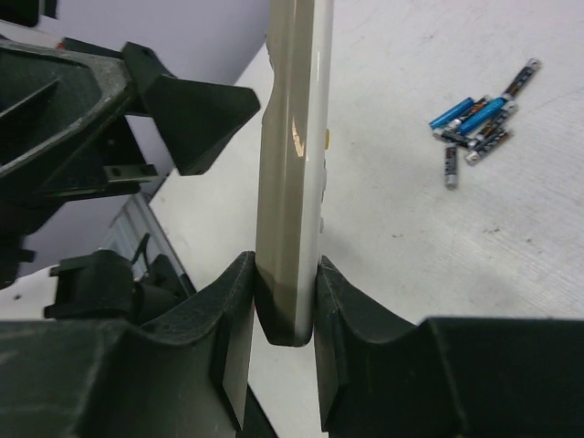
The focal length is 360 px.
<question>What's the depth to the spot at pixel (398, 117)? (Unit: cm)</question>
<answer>Approx. 38.3 centimetres.</answer>
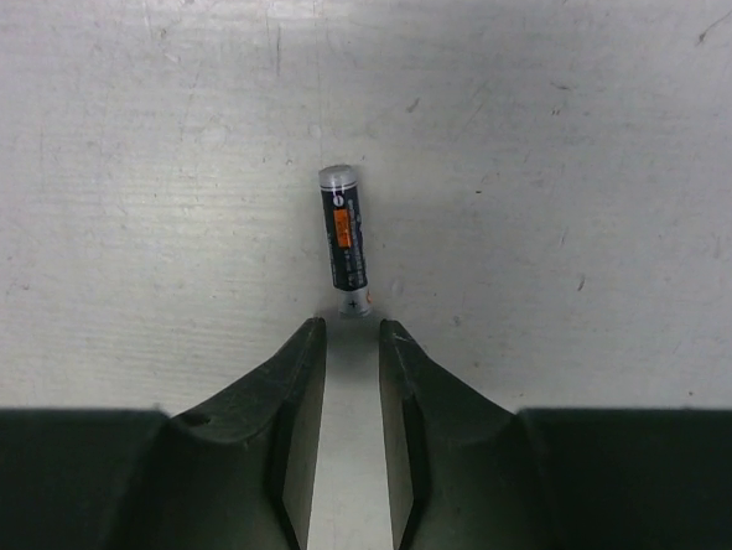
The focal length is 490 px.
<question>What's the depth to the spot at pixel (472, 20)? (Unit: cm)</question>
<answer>Approx. 11.5 centimetres.</answer>
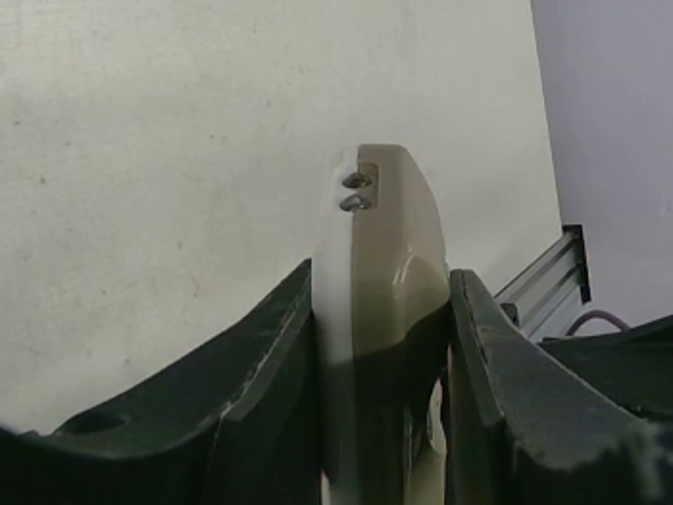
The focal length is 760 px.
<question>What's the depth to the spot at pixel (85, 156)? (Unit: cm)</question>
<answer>Approx. 33.4 centimetres.</answer>
